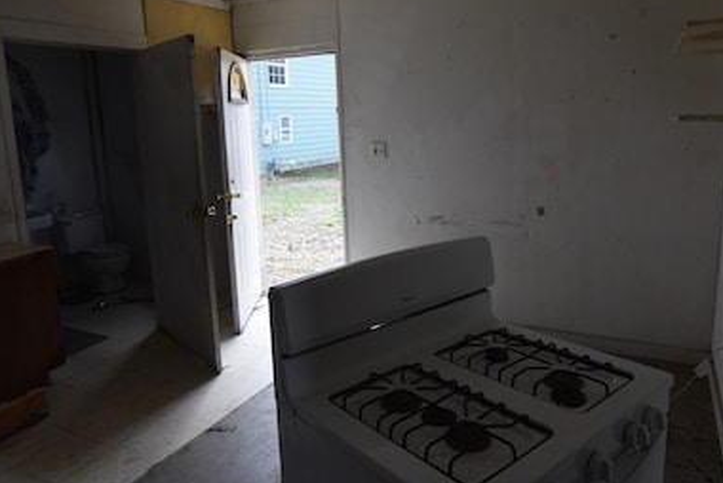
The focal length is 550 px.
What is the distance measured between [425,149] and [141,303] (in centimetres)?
255

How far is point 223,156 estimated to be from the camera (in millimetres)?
3354

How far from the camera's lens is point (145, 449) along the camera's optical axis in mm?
2536

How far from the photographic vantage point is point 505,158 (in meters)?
3.22

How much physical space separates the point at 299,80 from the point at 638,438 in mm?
8254

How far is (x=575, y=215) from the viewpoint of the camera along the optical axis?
3106mm

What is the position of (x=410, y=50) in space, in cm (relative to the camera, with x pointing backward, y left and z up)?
(-333, -31, 120)

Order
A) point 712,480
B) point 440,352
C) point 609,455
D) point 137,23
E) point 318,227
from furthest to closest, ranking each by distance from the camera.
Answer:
point 318,227 > point 137,23 > point 712,480 > point 440,352 > point 609,455

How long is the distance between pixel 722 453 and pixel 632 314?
945 millimetres

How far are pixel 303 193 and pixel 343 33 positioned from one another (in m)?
5.01

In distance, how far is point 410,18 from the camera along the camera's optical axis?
3.28m

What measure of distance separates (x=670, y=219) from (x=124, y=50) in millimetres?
3303

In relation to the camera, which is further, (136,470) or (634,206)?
(634,206)

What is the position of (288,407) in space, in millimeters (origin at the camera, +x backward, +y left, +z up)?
(-1278, 165, -376)

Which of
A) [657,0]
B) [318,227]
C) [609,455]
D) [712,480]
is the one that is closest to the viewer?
[609,455]

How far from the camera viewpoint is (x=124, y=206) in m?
4.83

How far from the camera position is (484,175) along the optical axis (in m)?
3.30

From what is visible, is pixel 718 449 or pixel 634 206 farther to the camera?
pixel 634 206

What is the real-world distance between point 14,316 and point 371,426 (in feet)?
7.21

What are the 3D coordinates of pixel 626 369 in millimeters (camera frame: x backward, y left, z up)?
(-1327, -646, -308)

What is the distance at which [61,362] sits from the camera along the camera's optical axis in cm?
294

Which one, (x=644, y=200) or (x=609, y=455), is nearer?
(x=609, y=455)

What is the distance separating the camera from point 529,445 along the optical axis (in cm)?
106
